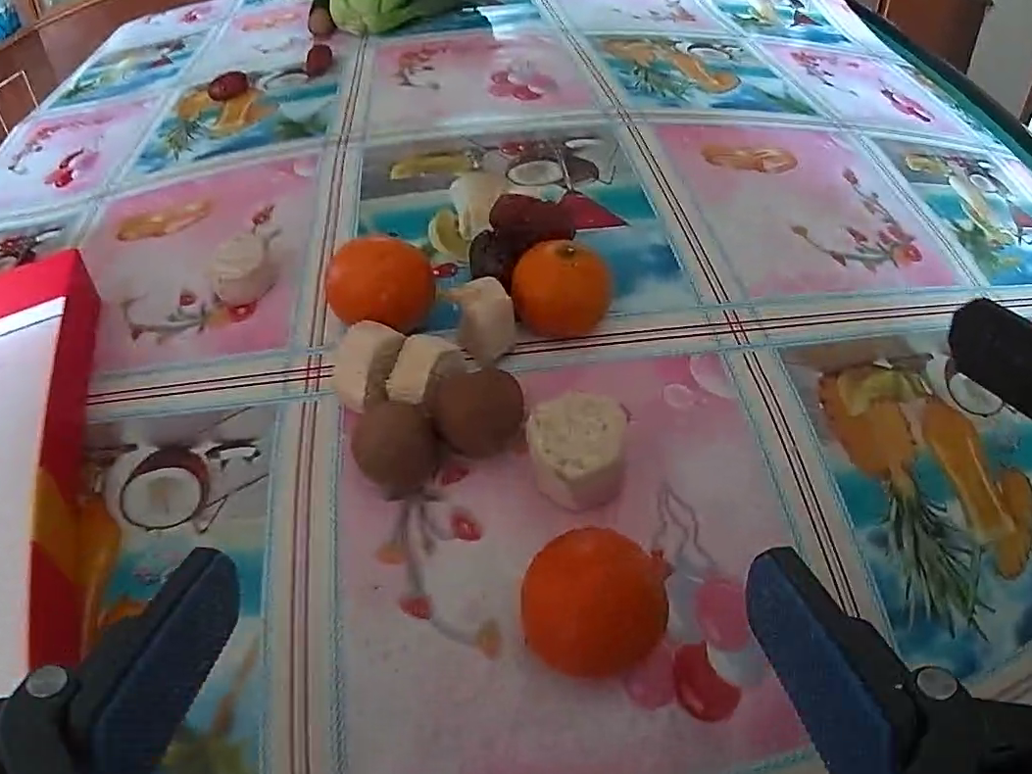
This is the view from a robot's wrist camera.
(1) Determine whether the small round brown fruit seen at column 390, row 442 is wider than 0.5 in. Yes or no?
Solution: yes
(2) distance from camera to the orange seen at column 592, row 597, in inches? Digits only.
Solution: 4.6
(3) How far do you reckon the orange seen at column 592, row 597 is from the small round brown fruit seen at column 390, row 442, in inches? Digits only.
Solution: 2.6
